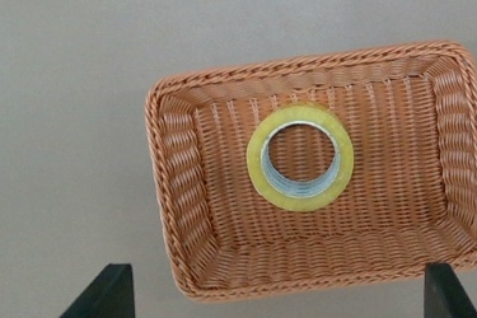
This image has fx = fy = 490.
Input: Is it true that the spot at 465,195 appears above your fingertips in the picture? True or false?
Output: True.
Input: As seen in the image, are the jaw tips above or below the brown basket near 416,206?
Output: In the image, the jaw tips are below the brown basket near 416,206.
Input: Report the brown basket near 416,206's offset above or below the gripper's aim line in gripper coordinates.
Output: Move 11 cm down.
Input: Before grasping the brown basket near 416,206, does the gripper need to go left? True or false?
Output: False.
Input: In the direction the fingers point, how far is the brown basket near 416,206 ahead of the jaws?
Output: 40 cm along the approach axis.
